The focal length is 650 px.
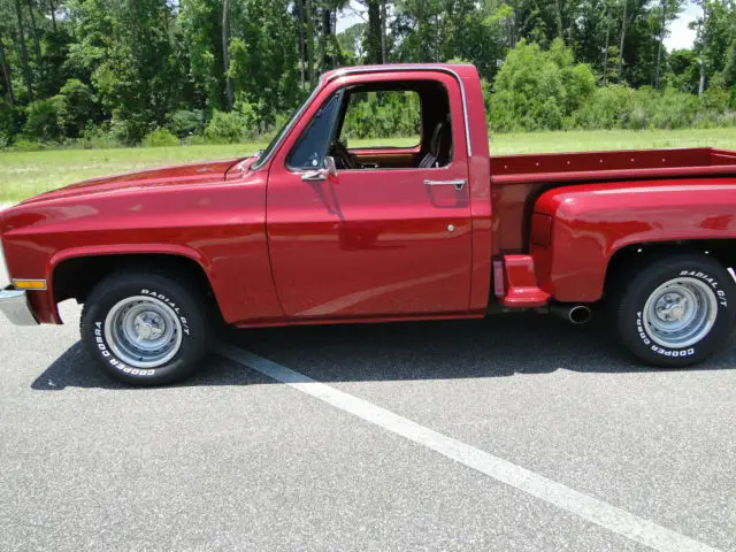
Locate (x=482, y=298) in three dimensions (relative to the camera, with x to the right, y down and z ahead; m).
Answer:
(0.74, 0.15, 4.20)

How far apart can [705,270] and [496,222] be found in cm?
139

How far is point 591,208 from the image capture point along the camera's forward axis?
3.97 m

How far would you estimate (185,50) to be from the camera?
54.8m

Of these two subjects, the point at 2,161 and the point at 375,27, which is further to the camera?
the point at 375,27

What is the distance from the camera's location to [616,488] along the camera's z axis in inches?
119

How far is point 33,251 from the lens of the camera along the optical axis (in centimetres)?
403

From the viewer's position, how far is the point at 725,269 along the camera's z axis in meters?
4.31

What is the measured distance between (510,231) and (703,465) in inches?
72.4

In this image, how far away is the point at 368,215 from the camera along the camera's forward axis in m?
3.98

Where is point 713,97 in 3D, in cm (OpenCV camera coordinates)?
(2293, -1187, 4297)

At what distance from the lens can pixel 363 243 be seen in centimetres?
400

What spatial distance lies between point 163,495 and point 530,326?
323 cm

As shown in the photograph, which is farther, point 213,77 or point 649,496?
point 213,77

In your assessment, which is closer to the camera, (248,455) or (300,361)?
(248,455)

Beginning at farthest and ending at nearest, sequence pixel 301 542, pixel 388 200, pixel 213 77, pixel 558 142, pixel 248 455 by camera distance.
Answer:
pixel 213 77
pixel 558 142
pixel 388 200
pixel 248 455
pixel 301 542

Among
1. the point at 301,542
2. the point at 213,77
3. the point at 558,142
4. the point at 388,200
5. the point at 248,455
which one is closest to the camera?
the point at 301,542

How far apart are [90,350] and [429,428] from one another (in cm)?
227

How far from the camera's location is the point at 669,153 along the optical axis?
5688 mm

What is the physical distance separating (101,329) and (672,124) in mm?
38586

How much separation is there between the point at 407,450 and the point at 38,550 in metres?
1.74

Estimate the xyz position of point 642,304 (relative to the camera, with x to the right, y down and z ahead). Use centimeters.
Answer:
(180, 18, 424)

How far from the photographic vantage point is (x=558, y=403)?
153 inches
